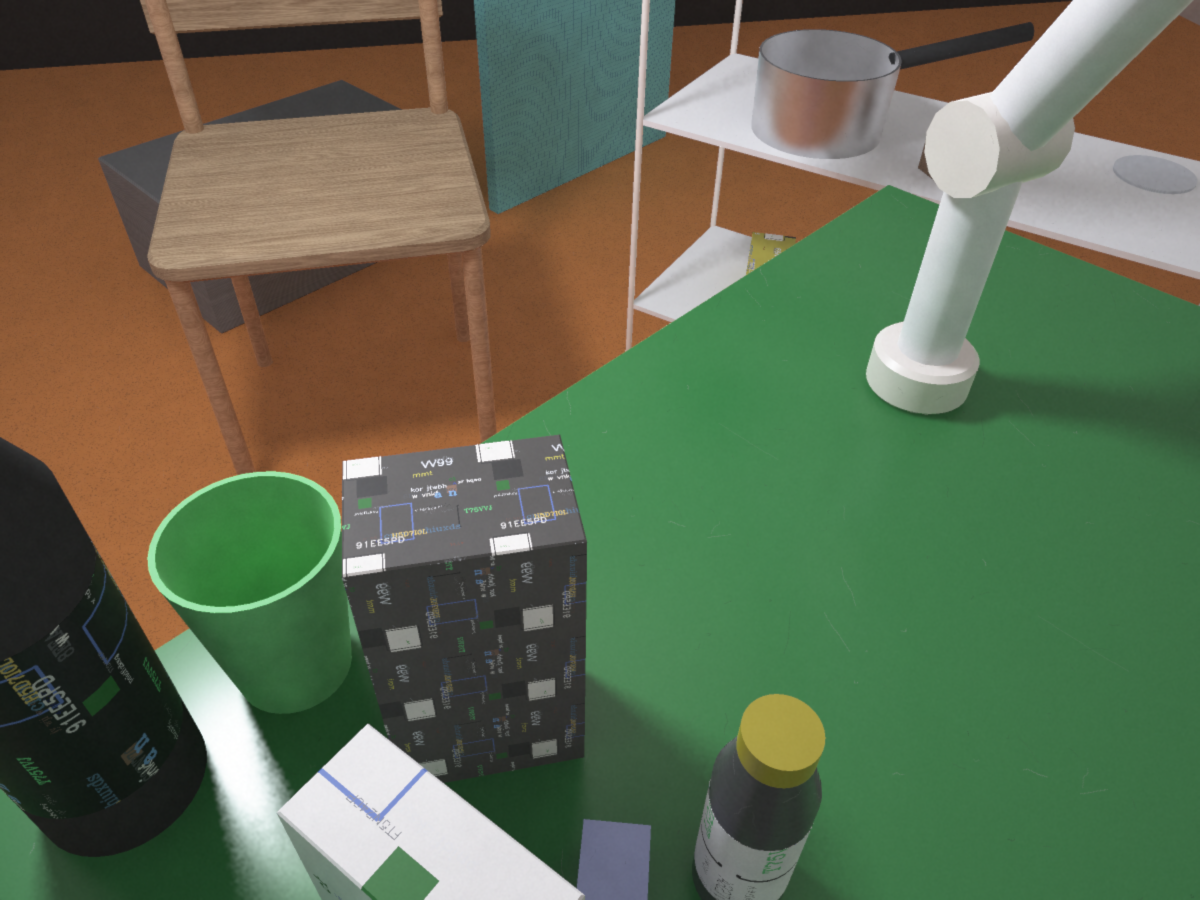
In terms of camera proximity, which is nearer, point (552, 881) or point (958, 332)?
point (552, 881)

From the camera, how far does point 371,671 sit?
36.3 centimetres

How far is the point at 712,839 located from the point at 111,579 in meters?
0.263

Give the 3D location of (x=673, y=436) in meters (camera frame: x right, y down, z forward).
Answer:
(0.051, -0.009, 0.622)

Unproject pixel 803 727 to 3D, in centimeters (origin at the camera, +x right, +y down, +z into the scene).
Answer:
(7.3, 10.0, 32.3)

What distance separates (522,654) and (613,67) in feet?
6.778

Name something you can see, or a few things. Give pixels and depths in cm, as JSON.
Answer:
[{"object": "bottle", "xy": [760, 802], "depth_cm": 32.7}]

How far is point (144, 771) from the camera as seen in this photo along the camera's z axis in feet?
1.282

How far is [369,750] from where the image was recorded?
0.285 m

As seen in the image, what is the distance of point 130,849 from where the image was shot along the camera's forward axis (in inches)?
16.24

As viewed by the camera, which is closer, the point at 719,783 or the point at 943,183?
the point at 719,783

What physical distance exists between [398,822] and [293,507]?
0.222m

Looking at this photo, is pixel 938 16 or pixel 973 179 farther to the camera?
pixel 938 16

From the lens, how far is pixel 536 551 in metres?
0.332

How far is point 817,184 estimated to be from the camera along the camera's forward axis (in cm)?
228.1

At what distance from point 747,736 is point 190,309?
1078 mm

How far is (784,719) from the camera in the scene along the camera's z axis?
32.5 cm

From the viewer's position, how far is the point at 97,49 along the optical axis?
273.3 cm
